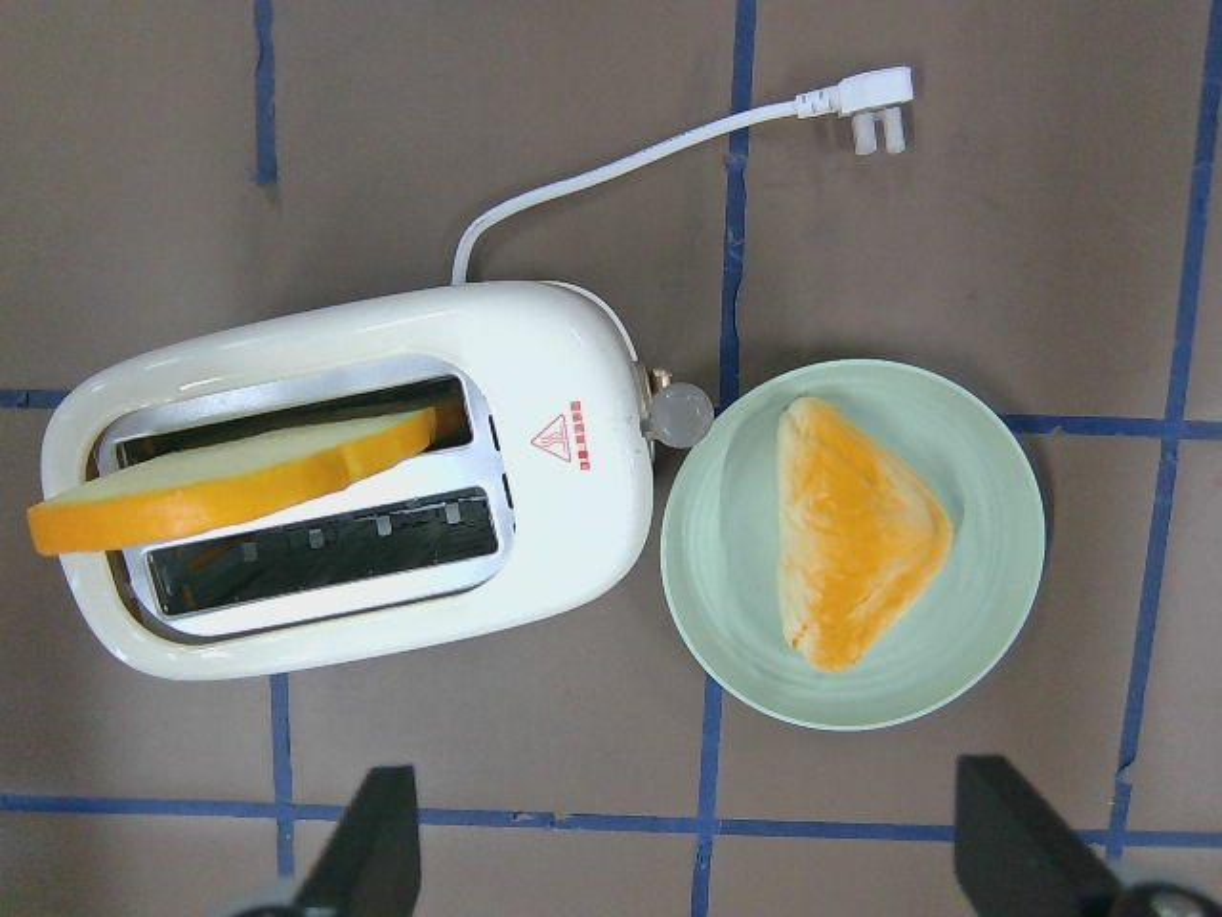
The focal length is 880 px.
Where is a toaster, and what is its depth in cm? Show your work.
Pixel: (506, 526)
Opposite edges: (329, 307), (398, 650)
Span in pixels = √((398 − 329)² + (650 − 307)²) = 350 px
Physical span ≈ 12.7 cm
Depth = focal length × physical span ÷ span in pixels = 880 × 12.7 ÷ 350 = 31.9 cm
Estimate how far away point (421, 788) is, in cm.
50.5
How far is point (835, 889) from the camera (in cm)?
51.2
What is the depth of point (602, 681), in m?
0.493
